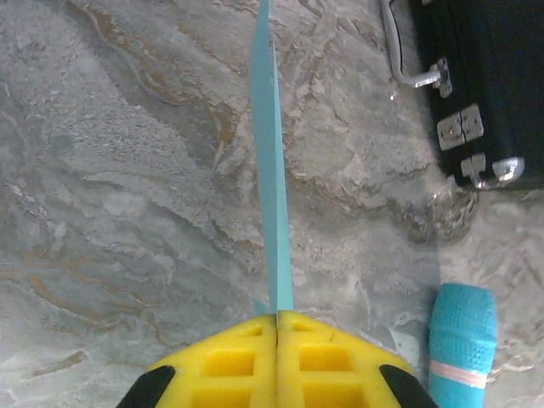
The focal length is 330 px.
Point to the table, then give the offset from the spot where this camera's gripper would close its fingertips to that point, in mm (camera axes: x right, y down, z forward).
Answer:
(103, 170), offset (-105, -56, 108)

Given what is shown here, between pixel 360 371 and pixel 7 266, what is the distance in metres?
0.194

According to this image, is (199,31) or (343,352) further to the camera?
(199,31)

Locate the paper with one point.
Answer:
(270, 170)

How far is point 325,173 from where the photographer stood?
0.864ft

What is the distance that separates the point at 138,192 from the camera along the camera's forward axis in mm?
207

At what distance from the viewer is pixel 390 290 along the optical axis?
26.6 centimetres

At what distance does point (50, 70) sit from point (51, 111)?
0.027 metres

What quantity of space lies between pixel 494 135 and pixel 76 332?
12.74 inches

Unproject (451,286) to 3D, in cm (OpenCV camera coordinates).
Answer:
(14.1, 6.5, 26.1)

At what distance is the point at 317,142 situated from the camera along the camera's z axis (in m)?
0.266

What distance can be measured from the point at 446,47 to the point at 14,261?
0.365 metres

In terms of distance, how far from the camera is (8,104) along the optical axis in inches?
7.42

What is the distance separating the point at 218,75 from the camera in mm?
243

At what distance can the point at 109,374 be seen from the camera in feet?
0.600

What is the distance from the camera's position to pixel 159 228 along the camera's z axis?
208 millimetres

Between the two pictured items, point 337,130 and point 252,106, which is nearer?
point 252,106

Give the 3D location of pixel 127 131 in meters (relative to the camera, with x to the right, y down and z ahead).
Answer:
(-0.093, -0.047, 0.211)

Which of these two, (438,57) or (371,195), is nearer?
(371,195)
